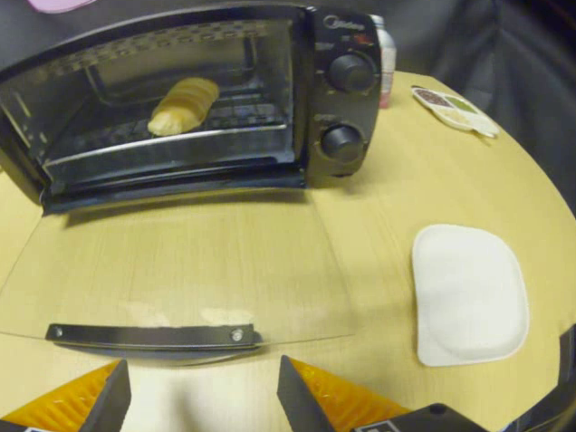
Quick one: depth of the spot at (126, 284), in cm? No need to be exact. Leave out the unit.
21
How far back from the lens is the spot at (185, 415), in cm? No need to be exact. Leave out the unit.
14
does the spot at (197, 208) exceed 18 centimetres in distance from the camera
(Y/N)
Y.
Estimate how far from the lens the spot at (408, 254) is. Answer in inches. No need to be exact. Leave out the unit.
10
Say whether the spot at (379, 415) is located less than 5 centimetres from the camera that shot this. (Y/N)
N.
